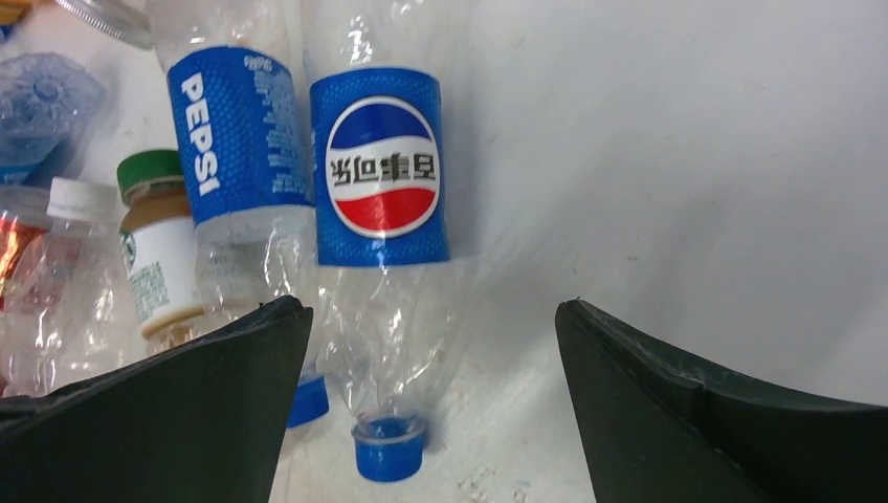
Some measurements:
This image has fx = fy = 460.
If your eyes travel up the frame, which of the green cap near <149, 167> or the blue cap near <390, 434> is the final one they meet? the green cap
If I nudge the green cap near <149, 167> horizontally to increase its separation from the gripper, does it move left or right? left
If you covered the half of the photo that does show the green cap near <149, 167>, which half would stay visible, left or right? right
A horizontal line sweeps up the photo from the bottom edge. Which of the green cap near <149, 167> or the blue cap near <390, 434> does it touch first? the blue cap
